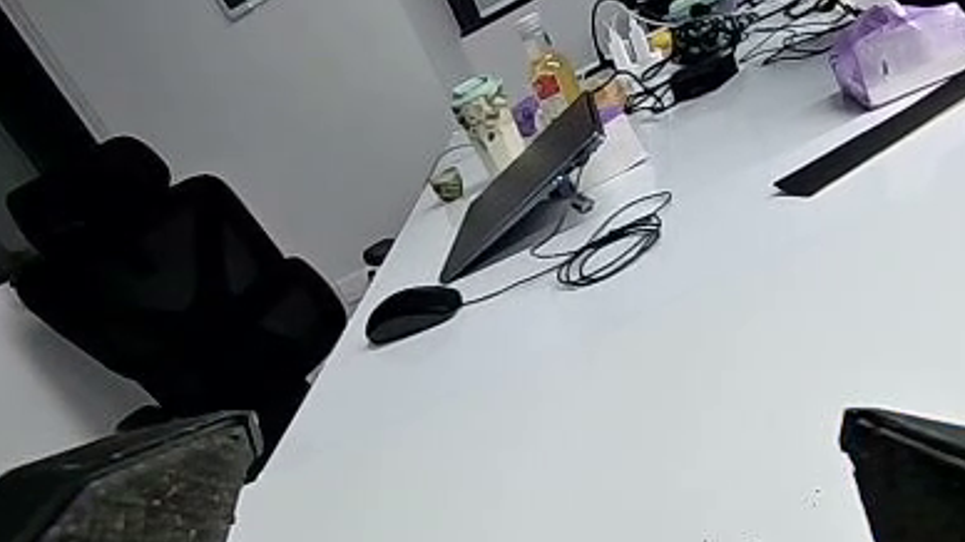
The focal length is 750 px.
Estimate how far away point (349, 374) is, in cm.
73.0
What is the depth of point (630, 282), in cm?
61.4
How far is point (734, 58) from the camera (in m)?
1.10
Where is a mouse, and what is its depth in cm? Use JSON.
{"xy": [411, 309], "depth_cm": 76.0}
